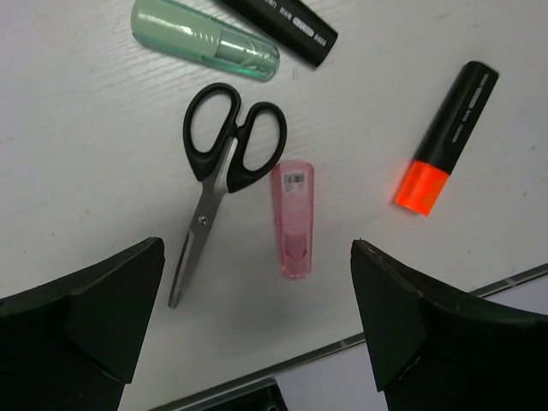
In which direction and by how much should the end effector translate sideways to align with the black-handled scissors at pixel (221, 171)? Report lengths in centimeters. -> 2.5 centimeters to the left.
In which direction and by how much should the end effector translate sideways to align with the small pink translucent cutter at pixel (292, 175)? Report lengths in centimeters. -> 2.1 centimeters to the right.
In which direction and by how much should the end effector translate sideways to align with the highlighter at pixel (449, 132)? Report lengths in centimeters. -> 12.5 centimeters to the right.
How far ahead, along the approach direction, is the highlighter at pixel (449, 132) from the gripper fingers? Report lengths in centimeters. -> 9.8 centimeters.
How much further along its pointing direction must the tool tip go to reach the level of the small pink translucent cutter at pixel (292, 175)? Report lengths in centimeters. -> 7.1 centimeters.
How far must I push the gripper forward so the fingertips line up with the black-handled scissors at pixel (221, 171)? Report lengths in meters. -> 0.073 meters.
